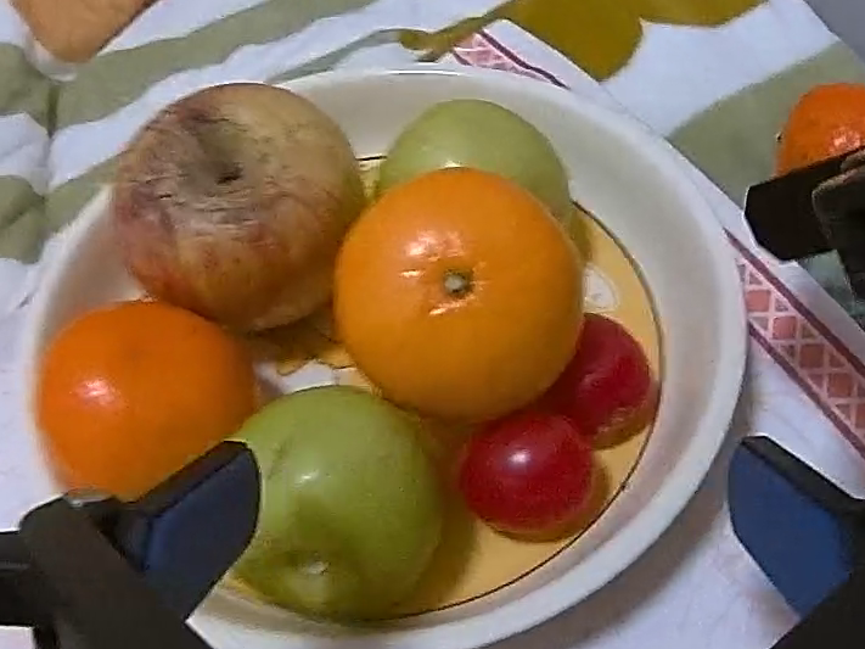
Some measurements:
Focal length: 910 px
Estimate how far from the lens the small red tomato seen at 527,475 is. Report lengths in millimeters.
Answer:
About 206 millimeters from the camera.
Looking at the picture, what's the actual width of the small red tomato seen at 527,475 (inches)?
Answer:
The small red tomato seen at 527,475: about 1.2 inches.
